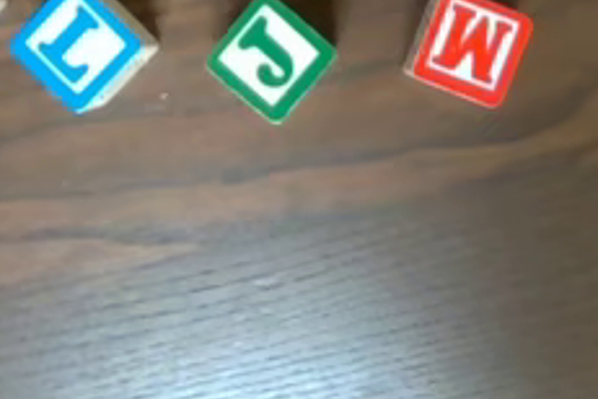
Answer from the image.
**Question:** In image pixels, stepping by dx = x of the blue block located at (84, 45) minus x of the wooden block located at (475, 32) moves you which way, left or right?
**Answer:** left

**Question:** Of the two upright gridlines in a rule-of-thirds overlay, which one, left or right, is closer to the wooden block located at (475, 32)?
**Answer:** right

